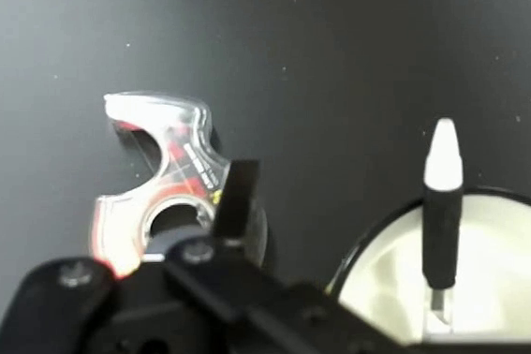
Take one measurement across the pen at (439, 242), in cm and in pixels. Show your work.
Actual size: about 5.5 cm
Opposite edges: (435, 310), (447, 119)
Size in pixels = sqrt((447 - 435)^2 + (310 - 119)^2) = 191 px
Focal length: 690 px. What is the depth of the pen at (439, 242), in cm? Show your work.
Depth = focal length * actual size / size in pixels = 690 * 5.5 / 191 = 19.9 cm
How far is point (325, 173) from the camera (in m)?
0.292
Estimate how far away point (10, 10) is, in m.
0.297
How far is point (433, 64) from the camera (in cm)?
31.8
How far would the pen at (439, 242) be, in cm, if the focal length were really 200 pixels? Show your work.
Depth = focal length * actual size / size in pixels = 200 * 5.5 / 191 = 5.8 cm
